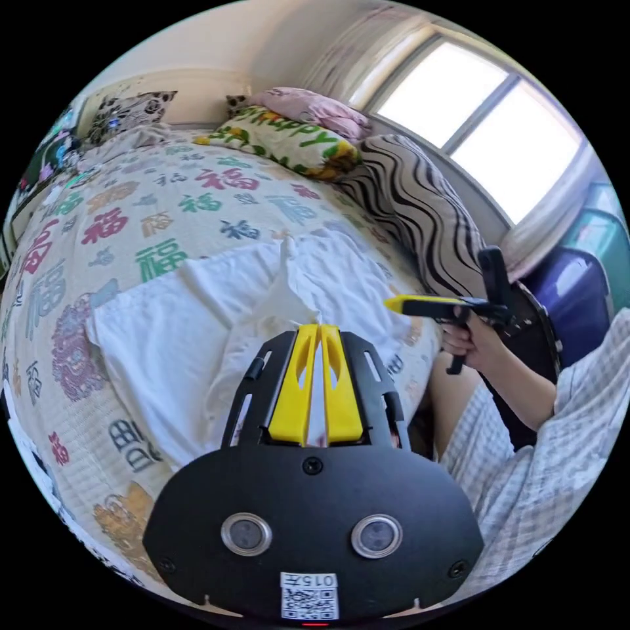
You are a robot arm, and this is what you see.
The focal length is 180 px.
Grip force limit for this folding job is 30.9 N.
Query: The spot at (474,237) to the spot at (294,186), how far? Measure in inches. No need to be exact. Number only.
Result: 30
Query: Tell me the distance from the viewpoint to the point at (177,327). Measure in inches. No need to be exact. Number only.
Result: 9
Query: Estimate, in the real 3D scene, the distance from the spot at (324,214) to the spot at (191,306). Measure in inches. No need to be exact. Number only.
Result: 22
Query: Measure how far the striped blanket at (420,209) and the point at (177,327) are from each other. Measure in inches. No need to be exact. Number only.
Result: 33
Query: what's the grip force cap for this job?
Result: 30.9 N
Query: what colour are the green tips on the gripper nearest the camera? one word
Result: Yellow
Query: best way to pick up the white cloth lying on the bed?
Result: Pinch an edge and lift slowly
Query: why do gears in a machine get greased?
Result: Grease cuts friction and wear between the teeth.
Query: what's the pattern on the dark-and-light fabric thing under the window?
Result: It has wavy dark stripes on a pale background.
